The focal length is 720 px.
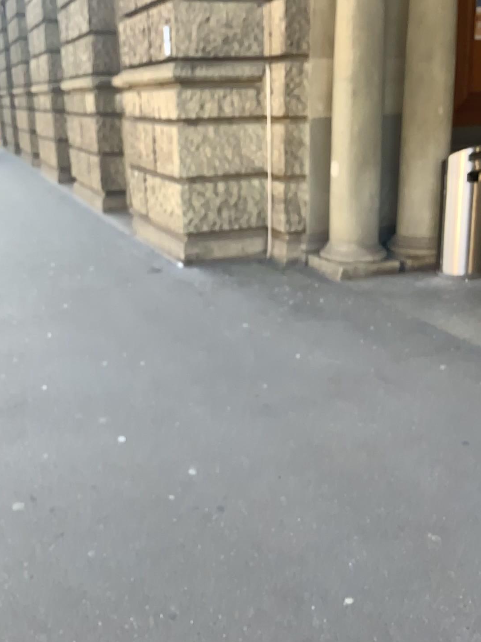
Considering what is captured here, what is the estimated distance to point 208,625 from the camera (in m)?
2.17

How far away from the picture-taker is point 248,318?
16.1 feet

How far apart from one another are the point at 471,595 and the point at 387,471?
29.6 inches

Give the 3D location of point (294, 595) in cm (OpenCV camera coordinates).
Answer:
(17, 86, 230)

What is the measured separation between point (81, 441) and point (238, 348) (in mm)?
1370

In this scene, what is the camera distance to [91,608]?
2.23 metres

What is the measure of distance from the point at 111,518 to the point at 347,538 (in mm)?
867

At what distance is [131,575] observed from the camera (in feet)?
7.80

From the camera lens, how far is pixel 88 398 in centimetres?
372

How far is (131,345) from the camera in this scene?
4.43 m

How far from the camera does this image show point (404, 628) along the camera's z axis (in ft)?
7.13

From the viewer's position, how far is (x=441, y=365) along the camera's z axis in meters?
4.09

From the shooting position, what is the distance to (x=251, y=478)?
117 inches

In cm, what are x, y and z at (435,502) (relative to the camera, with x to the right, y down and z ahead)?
(74, 69, 280)

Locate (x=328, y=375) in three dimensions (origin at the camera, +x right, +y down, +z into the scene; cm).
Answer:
(48, 30, 400)
